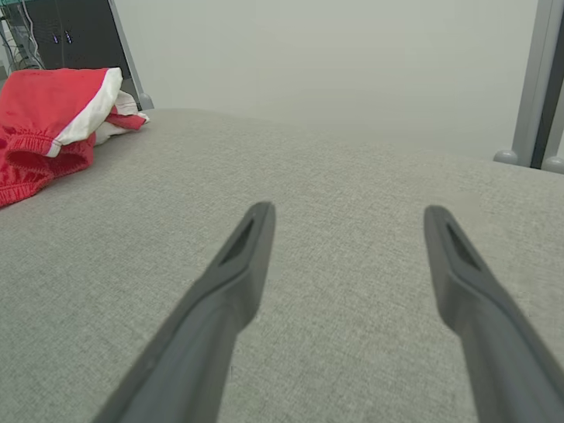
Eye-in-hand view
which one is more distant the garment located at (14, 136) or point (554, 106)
Point (554, 106)
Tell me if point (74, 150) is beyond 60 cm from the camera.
No
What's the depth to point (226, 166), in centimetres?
39.3 cm
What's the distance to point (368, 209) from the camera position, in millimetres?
293 mm
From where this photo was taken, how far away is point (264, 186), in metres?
0.347 m
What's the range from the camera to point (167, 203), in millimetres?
345 mm
